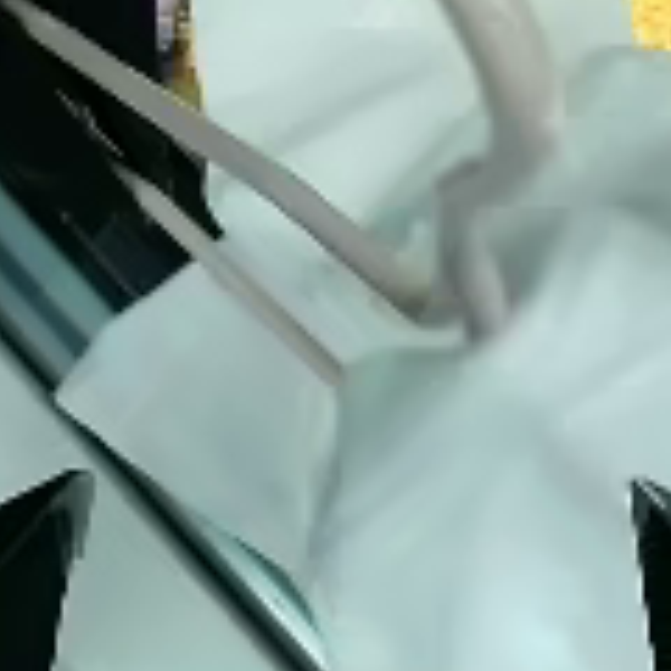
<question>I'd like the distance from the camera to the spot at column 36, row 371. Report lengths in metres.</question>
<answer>0.530 metres</answer>
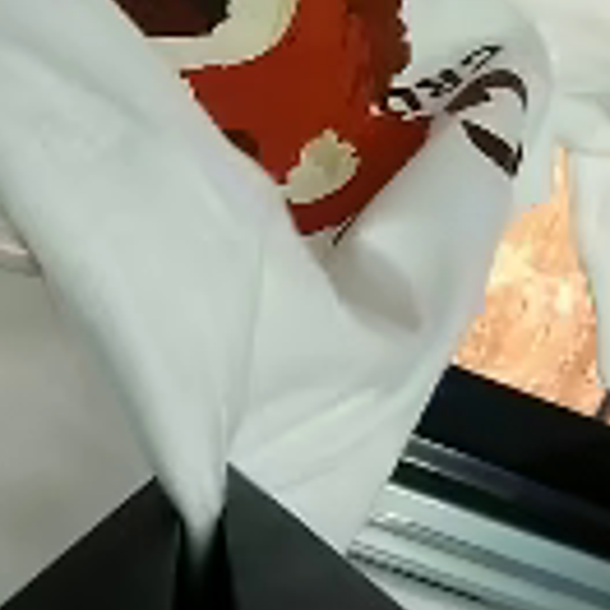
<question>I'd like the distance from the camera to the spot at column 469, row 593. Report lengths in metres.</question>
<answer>0.498 metres</answer>
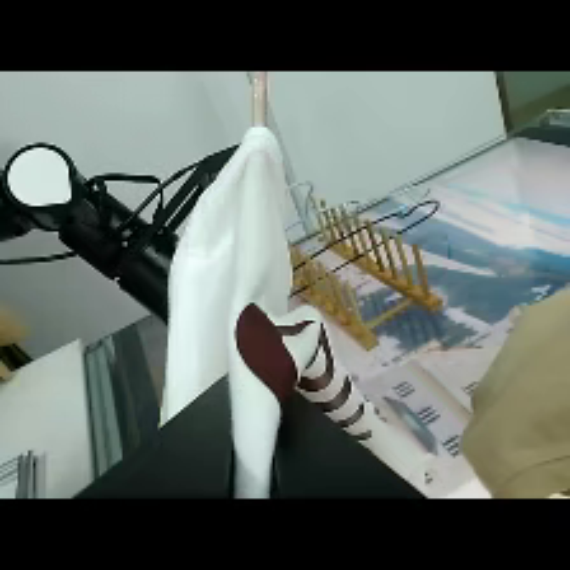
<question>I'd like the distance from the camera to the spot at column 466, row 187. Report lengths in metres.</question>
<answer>1.174 metres</answer>
